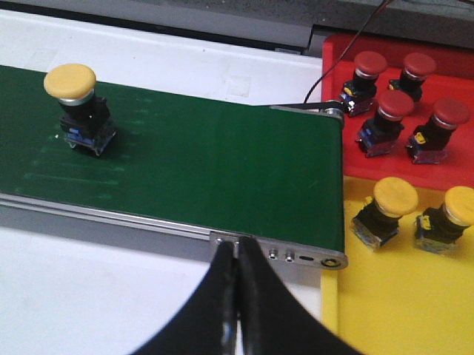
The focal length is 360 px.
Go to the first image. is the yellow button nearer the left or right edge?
left
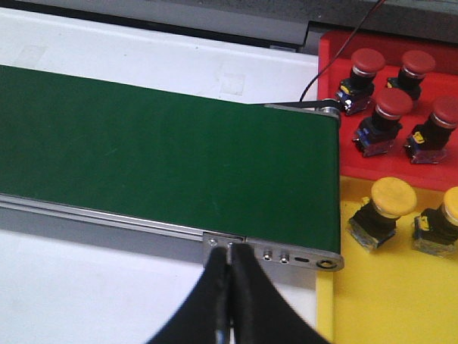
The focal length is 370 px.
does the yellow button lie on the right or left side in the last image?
right
